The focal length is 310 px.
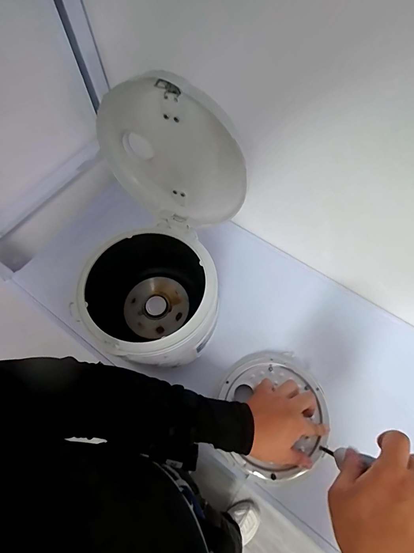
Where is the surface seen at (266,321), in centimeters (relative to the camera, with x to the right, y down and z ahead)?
(13.3, 10.0, 69.4)

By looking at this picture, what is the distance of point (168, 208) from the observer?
489 millimetres

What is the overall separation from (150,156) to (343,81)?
33.8 centimetres

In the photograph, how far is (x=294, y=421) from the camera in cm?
45.2

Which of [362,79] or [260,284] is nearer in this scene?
[362,79]

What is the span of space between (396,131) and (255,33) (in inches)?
11.39

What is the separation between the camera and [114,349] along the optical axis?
41.4cm

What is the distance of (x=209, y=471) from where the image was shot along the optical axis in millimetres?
1337

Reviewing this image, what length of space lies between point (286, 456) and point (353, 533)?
0.204 metres

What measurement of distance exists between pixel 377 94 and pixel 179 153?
1.177 feet

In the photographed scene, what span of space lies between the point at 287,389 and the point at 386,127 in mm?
471

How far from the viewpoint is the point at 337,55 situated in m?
0.484

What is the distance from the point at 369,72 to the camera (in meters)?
0.493

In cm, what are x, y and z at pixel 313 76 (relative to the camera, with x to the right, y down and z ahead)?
(16.9, -31.7, 49.8)

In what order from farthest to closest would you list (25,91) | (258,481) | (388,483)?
(25,91) > (258,481) > (388,483)

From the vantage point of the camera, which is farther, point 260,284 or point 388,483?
point 260,284

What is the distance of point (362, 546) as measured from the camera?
0.247m

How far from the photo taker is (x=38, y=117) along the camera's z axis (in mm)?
760

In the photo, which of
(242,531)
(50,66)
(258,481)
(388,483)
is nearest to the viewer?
(388,483)

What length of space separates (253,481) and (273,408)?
0.136 metres

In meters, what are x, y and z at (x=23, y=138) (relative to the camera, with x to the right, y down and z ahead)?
(-0.483, -0.363, 0.825)

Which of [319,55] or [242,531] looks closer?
[319,55]

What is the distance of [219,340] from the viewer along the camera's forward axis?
702 mm
